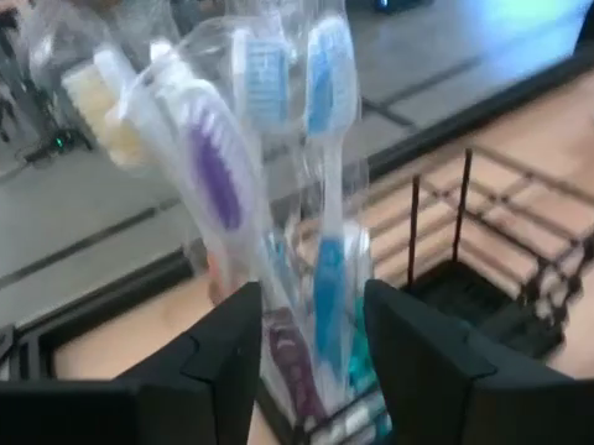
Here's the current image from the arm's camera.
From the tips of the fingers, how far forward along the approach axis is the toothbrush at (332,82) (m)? Around 0.019 m
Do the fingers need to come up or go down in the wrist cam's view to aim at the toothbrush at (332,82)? Up
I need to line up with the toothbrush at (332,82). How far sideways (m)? Right 0.004 m
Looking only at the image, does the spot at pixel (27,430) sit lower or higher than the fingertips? Lower
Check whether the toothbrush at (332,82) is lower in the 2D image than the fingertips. No
